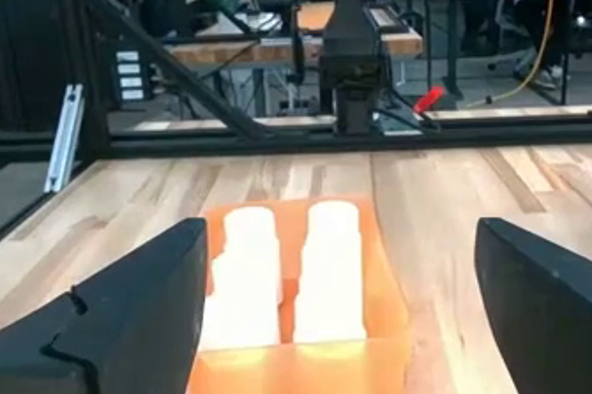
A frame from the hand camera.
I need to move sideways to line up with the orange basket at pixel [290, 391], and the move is 16 millimetres left.
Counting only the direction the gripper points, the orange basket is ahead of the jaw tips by 127 millimetres.
